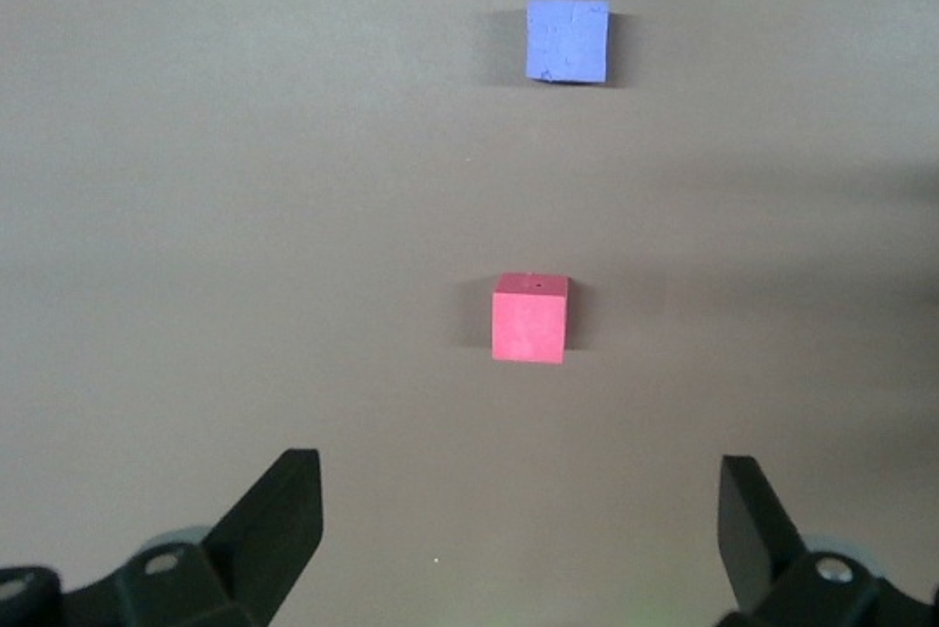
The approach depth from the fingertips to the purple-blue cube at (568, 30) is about 36.0 cm.
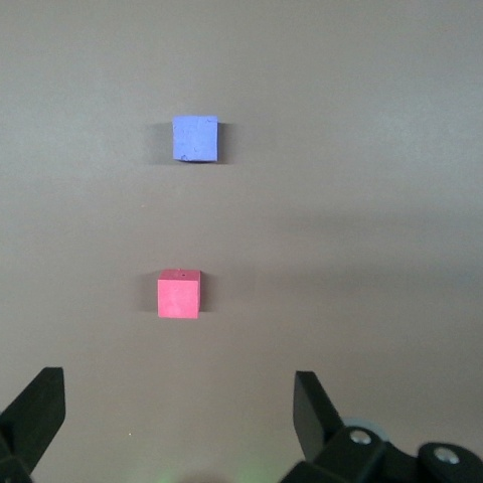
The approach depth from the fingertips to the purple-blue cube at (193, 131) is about 38.1 cm.
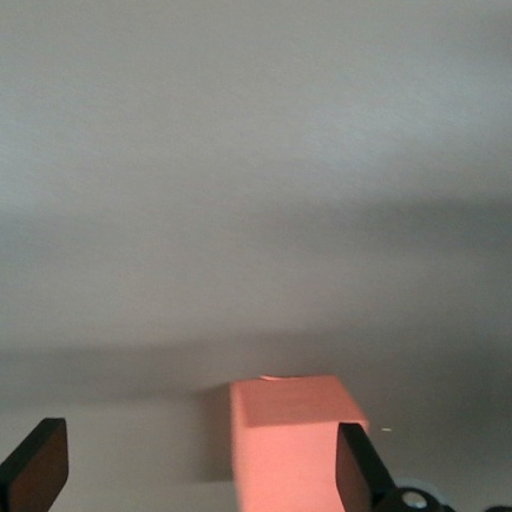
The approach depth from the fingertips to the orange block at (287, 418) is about 5.8 cm.
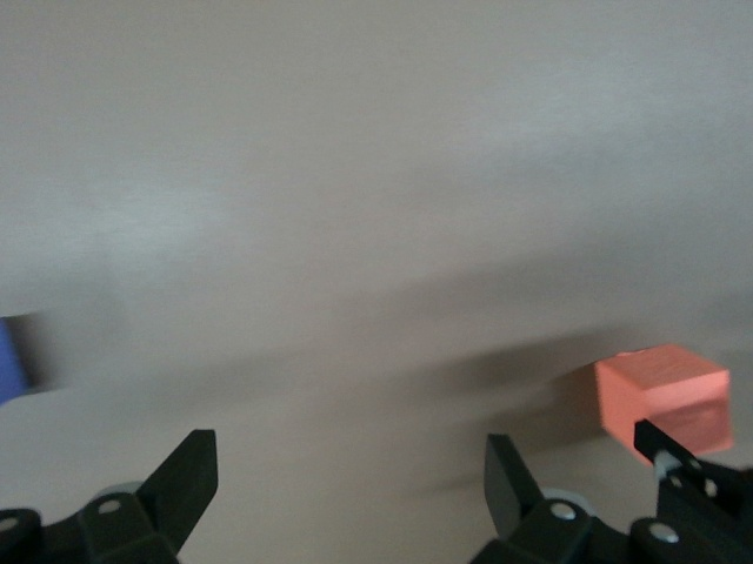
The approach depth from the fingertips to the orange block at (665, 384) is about 13.9 cm.
